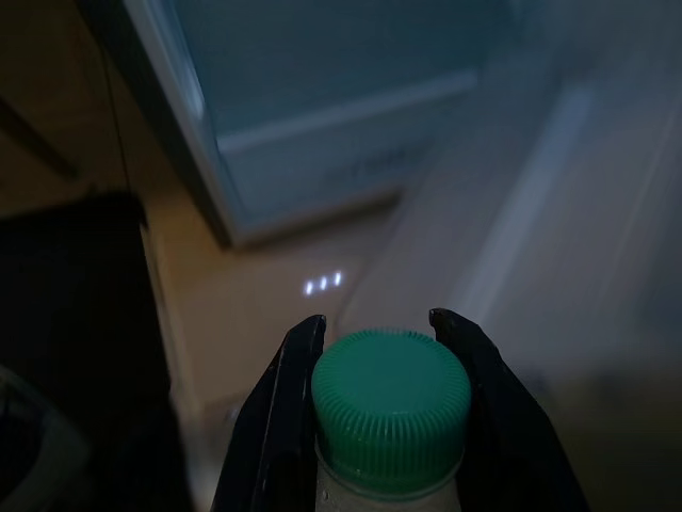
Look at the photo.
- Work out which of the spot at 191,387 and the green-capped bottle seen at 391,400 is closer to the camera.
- The green-capped bottle seen at 391,400, by the look of it.
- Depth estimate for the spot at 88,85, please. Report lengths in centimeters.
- Looks like 91.5 centimeters.
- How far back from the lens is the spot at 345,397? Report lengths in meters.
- The spot at 345,397 sits about 0.069 meters away.
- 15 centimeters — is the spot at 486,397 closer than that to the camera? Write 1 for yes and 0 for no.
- 1
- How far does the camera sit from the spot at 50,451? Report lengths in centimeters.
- About 38.6 centimeters.
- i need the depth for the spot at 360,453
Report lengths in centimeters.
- It's about 6.7 centimeters away.
